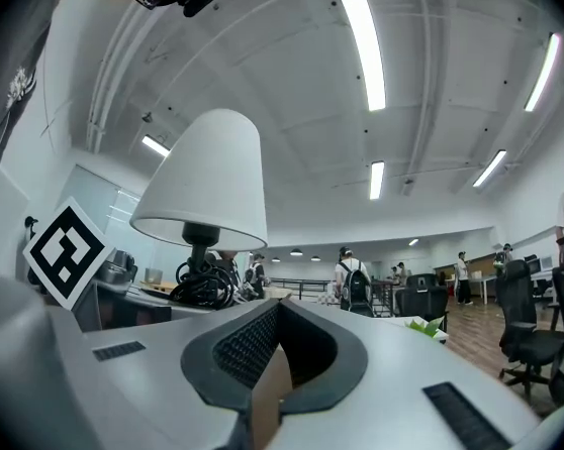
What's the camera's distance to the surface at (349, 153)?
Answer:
116.9 in
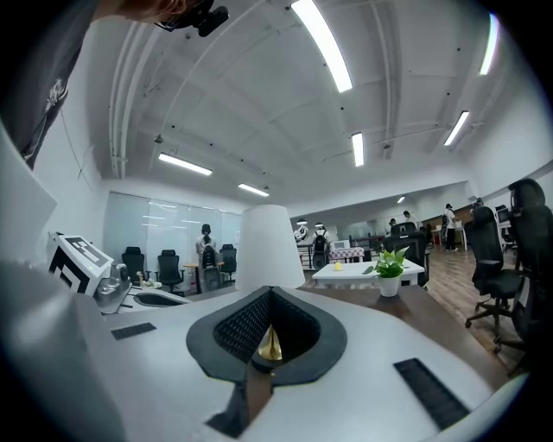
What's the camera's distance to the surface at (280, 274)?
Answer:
9.1 in
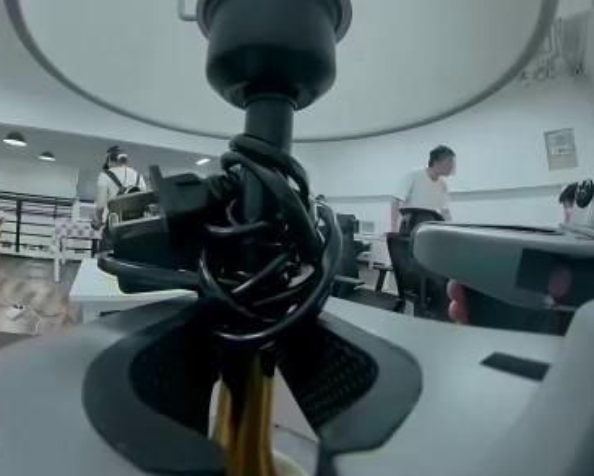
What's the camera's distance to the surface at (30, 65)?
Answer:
68.5 in
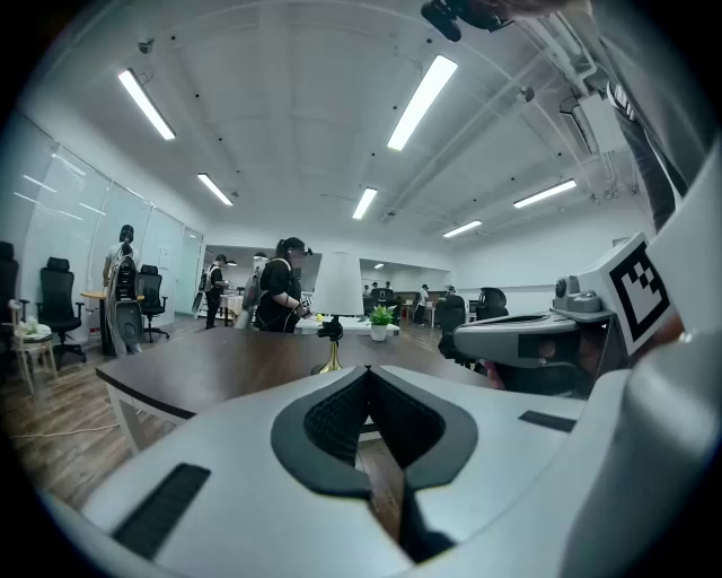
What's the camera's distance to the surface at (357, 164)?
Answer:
118.8 in
